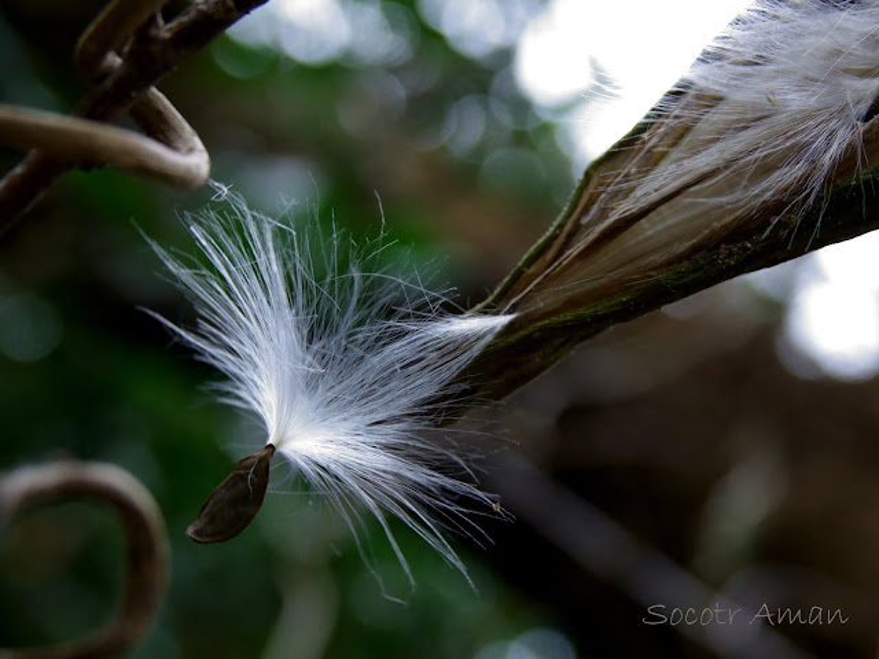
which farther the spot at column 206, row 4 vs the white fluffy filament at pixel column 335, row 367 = The white fluffy filament at pixel column 335, row 367
